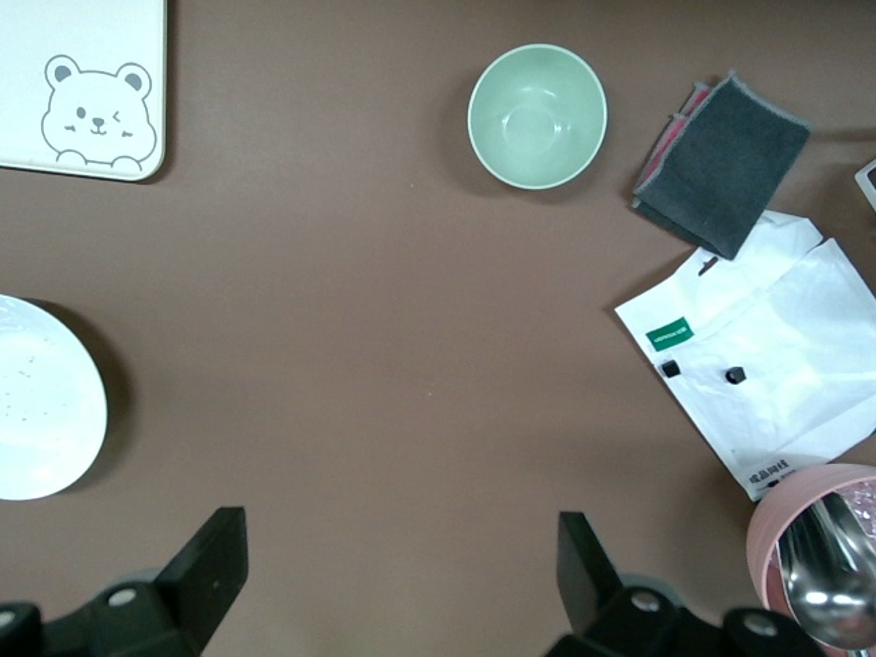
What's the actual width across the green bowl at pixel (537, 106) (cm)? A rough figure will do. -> 12cm
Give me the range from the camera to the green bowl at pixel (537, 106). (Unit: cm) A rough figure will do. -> 50cm
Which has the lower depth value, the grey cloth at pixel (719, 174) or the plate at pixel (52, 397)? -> the grey cloth
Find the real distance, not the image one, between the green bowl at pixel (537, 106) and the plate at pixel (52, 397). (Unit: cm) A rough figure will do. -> 60cm
